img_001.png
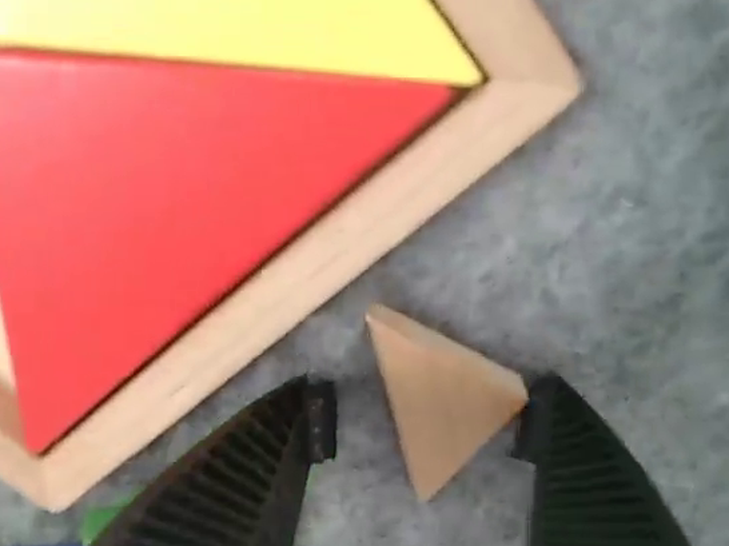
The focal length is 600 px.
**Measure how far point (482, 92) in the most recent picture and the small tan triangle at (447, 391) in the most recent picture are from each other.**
I get 5.2 cm.

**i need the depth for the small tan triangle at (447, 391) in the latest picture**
11.0 cm or so.

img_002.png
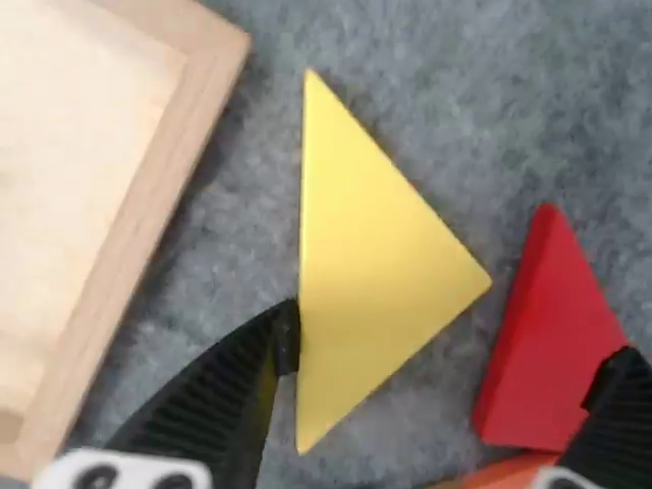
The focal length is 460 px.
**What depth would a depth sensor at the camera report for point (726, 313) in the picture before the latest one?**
The camera is 11.3 cm from point (726, 313) in the picture before the latest one.

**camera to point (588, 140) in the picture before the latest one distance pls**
About 10.0 cm from the camera.

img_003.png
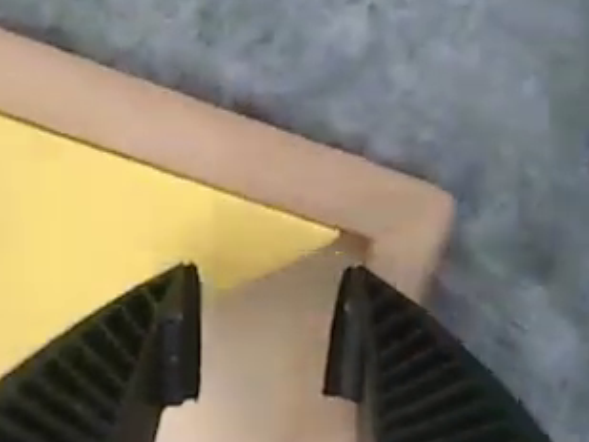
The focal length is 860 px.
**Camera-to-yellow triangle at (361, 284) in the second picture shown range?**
Somewhere near 11.3 cm.

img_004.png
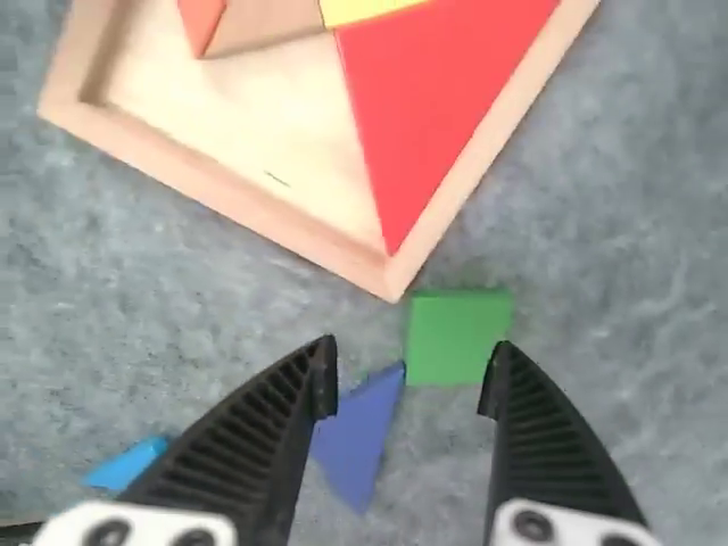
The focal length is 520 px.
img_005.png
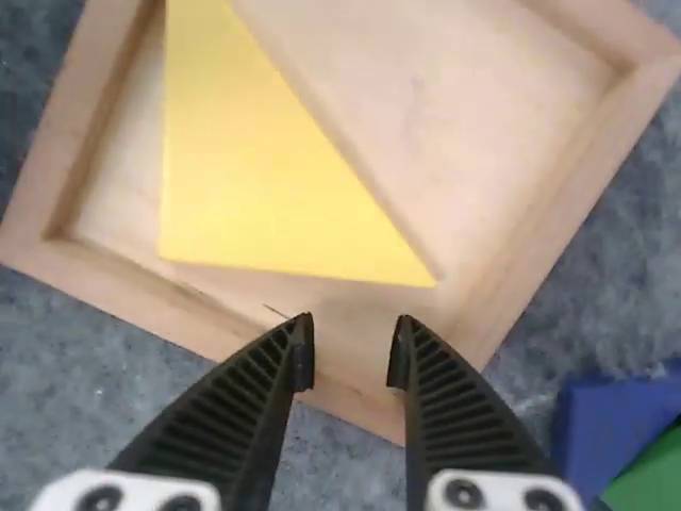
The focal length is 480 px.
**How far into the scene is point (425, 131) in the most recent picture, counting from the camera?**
12.3 cm from the camera.

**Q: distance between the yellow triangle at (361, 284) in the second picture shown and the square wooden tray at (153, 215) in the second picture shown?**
Looks like 5.1 cm.

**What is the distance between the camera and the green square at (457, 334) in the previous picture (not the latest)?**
Looks like 18.1 cm.

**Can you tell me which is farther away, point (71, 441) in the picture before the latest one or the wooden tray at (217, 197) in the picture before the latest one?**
Point (71, 441) in the picture before the latest one lies farther out.

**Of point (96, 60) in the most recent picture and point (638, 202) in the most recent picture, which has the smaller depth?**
Looks like point (96, 60) in the most recent picture.

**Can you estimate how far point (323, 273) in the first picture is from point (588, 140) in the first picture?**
4.8 cm

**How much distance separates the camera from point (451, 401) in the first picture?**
Close to 11.1 cm.

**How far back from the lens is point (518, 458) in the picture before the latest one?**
That's 8.8 cm.

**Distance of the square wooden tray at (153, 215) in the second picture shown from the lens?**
Approximately 10.4 cm.

